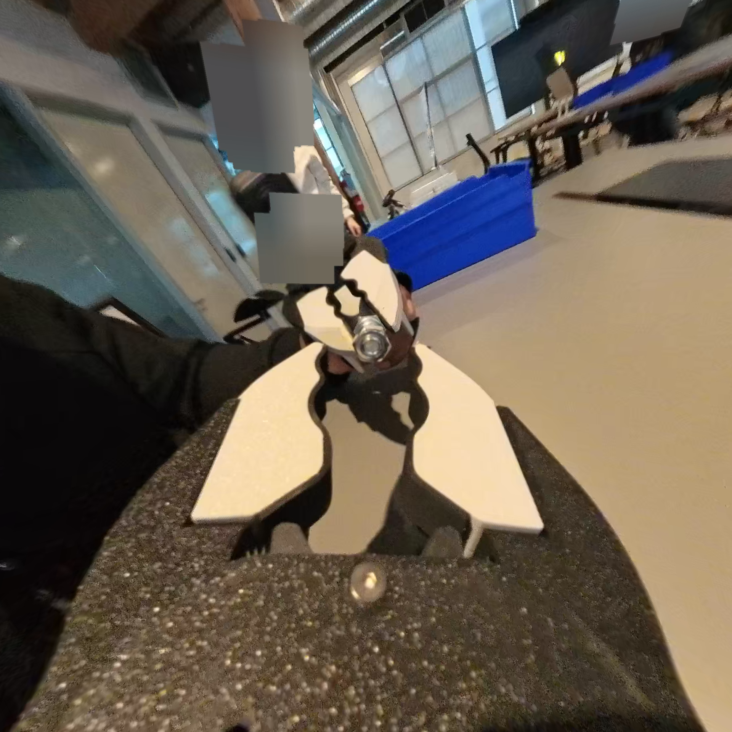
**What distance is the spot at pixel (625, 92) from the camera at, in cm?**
214.2 cm.

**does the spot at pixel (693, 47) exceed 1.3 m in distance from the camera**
Yes.

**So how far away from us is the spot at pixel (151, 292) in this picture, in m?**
2.299 m.

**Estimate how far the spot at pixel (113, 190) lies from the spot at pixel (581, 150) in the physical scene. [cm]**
445.5 cm.

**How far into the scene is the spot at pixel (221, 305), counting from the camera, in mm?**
2844 mm.

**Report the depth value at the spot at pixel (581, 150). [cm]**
333.8 cm.

